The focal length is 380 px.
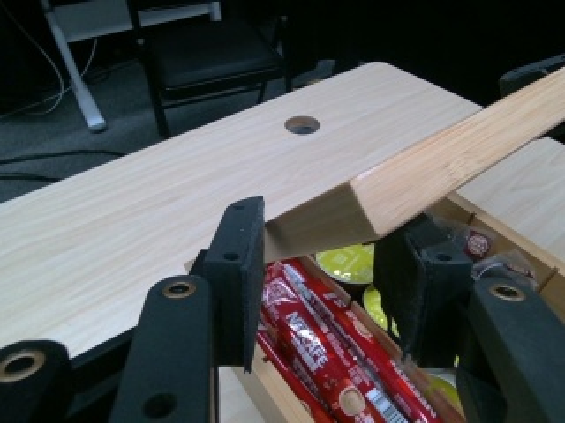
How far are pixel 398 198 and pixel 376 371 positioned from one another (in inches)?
7.22

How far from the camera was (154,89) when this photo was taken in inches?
44.99

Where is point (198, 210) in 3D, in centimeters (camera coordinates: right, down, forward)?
(-9.3, -0.1, 42.7)

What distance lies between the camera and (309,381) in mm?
228

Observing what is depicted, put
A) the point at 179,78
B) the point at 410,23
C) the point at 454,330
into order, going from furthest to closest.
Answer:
1. the point at 410,23
2. the point at 179,78
3. the point at 454,330

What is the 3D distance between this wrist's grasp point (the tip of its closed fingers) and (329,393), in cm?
14.1

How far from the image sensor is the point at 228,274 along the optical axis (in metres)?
0.073

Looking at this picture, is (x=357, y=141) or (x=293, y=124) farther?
(x=293, y=124)

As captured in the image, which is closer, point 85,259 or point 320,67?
point 85,259

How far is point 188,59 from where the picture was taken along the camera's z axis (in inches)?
46.59

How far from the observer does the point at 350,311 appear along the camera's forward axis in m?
0.257

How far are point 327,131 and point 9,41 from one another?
4.684 feet

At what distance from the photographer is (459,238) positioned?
30.7 cm

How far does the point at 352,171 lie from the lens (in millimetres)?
472

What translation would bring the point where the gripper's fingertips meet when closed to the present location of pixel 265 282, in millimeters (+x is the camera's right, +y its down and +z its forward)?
(-24, 44, 163)

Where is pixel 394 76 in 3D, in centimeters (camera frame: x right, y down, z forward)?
(19.3, -23.2, 65.4)

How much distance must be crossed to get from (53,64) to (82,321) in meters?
1.897

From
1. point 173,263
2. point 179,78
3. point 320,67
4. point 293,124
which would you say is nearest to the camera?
point 173,263

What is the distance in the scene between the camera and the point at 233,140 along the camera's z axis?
0.524 metres

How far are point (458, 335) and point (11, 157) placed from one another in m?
1.861

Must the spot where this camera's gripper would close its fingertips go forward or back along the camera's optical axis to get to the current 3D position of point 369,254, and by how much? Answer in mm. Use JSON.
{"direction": "forward", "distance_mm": 173}

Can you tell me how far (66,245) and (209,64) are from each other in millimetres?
900

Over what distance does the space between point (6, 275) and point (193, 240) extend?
178 mm

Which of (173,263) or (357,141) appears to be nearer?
(173,263)

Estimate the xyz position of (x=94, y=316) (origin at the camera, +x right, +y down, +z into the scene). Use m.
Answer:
(-0.164, 0.092, 0.337)

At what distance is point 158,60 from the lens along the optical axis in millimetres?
1186

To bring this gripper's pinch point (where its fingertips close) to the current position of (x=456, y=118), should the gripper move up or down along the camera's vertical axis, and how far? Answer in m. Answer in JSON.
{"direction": "up", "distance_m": 0.143}
